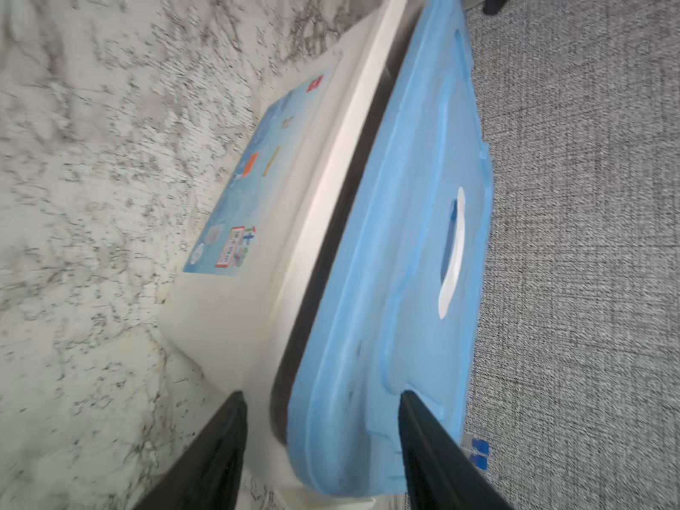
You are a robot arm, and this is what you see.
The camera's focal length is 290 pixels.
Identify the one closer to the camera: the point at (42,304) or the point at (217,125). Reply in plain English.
It's the point at (42,304).
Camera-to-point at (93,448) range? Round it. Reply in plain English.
Maybe 20cm.
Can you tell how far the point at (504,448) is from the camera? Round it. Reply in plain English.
Around 55cm.
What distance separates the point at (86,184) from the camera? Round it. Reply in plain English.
I'd say 19cm.
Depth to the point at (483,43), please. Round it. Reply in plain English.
Close to 66cm.
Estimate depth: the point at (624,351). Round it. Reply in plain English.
47cm.
